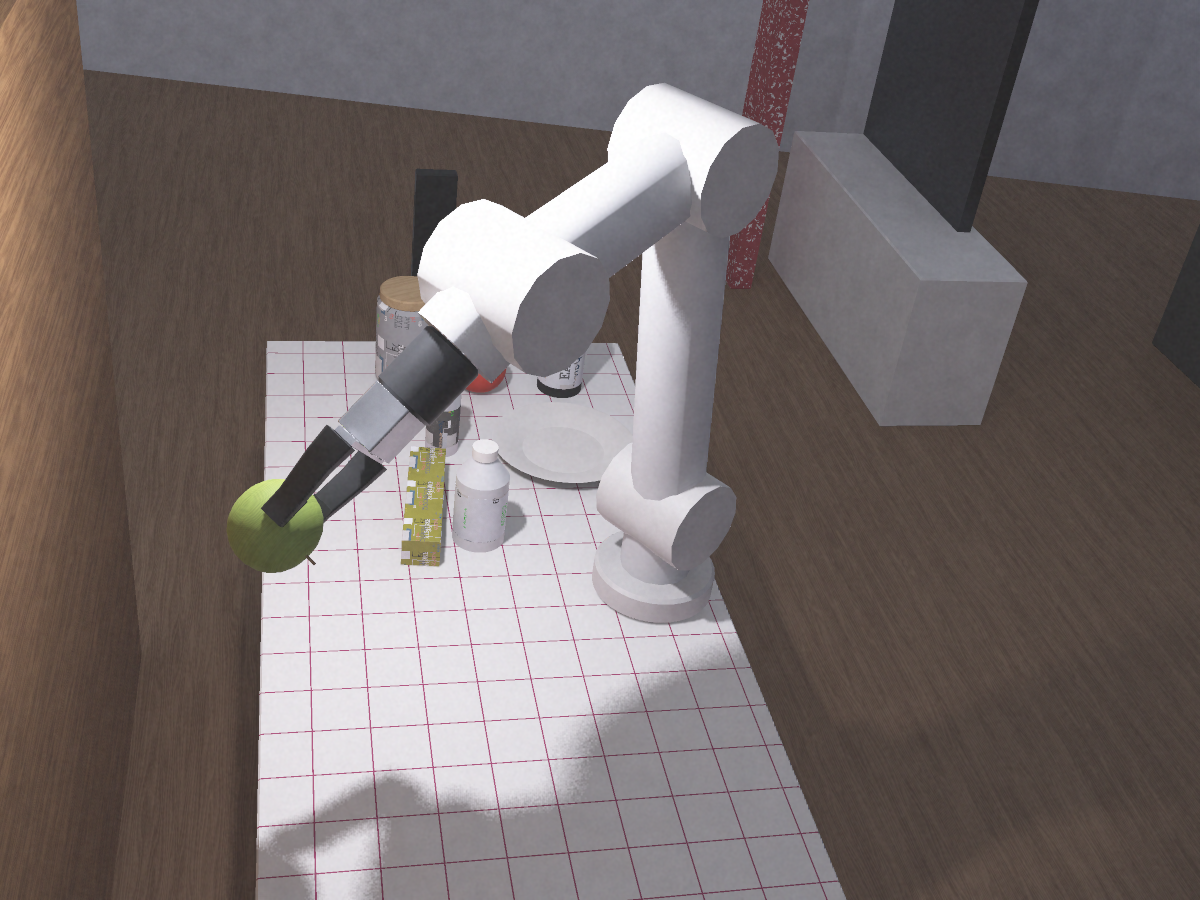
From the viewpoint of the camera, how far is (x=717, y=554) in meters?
2.638

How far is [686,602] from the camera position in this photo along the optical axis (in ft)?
4.884

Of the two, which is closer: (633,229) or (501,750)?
(633,229)

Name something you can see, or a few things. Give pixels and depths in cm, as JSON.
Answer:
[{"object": "bottle", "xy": [481, 499], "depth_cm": 152.3}]

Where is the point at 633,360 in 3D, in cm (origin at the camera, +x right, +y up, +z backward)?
(8.3, 22.2, -325.3)

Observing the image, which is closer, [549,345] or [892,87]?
[549,345]

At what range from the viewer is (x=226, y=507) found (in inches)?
101.40

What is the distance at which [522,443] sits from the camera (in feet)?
5.791

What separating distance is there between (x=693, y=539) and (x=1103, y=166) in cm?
376.4

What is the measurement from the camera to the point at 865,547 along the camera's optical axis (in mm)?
2717

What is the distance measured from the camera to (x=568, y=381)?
6.128ft

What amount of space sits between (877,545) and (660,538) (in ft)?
4.586

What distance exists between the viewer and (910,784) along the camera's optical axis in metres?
2.179

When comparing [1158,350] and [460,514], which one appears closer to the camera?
[460,514]

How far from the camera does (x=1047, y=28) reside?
4371 mm

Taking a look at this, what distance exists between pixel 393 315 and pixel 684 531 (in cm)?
57.9

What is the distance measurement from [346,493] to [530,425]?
2.288 ft

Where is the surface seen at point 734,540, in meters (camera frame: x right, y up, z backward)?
(0.275, -0.185, -2.683)
